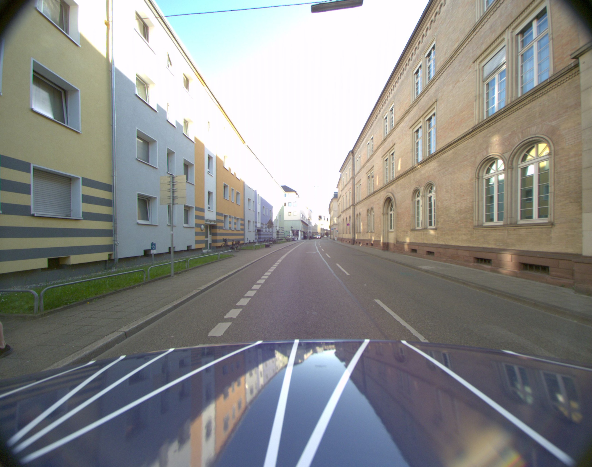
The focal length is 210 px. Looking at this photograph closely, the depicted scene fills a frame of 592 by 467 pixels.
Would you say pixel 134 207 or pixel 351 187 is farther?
pixel 351 187

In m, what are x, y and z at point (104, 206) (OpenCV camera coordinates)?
(-6.94, -1.07, 7.48)

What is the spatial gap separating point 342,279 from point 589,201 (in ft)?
20.9

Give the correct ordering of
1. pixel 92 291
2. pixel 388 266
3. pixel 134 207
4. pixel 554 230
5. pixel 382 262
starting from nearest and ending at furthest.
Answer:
1. pixel 92 291
2. pixel 554 230
3. pixel 134 207
4. pixel 388 266
5. pixel 382 262

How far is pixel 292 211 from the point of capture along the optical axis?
66.3 meters

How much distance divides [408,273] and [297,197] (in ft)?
192

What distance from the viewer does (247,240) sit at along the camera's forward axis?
25249 mm

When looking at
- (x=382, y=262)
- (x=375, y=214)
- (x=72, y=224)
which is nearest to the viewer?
(x=72, y=224)

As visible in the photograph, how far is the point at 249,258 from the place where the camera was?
539 inches

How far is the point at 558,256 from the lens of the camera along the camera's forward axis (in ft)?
19.2

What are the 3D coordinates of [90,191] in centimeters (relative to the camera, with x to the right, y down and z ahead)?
(-698, -149, 701)

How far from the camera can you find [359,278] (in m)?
7.79

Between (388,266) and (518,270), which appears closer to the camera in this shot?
(518,270)

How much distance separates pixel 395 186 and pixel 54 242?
1879cm

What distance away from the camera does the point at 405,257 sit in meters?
14.3

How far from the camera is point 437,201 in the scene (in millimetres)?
11255

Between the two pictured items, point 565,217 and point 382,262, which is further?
point 382,262

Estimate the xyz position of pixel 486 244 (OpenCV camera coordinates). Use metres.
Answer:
(7.48, 0.33, 8.23)

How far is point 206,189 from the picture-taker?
49.9 ft

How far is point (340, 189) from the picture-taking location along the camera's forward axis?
47.0m

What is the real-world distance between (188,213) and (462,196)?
15.0 m

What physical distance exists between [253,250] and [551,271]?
58.6 feet

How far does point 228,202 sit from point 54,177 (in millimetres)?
13314
